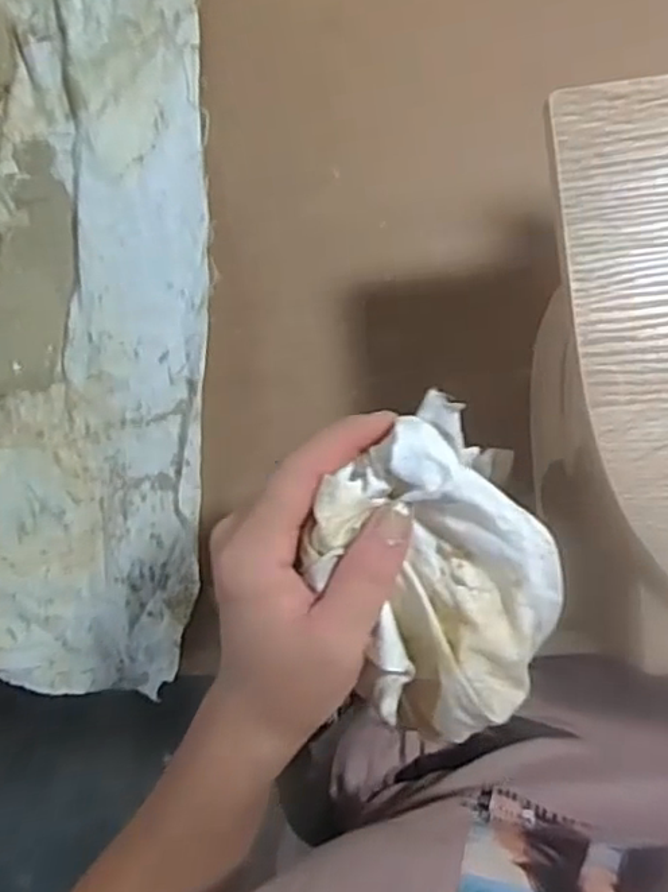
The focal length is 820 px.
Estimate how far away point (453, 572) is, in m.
0.29
